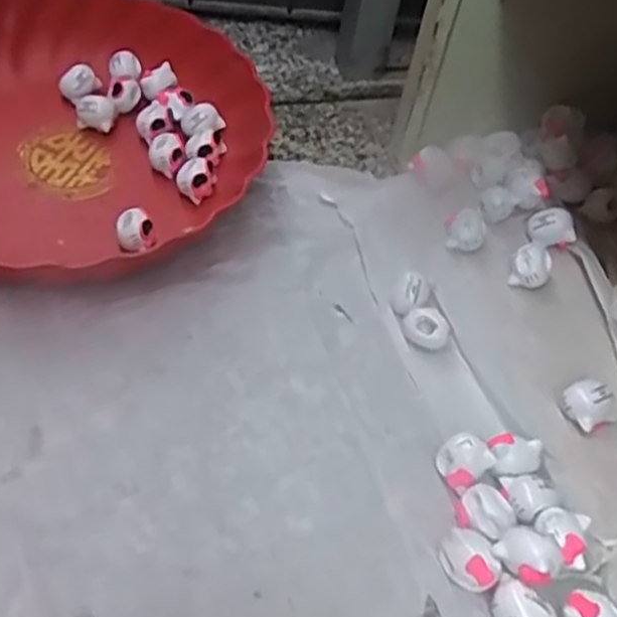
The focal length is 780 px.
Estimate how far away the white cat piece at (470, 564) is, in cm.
33.9
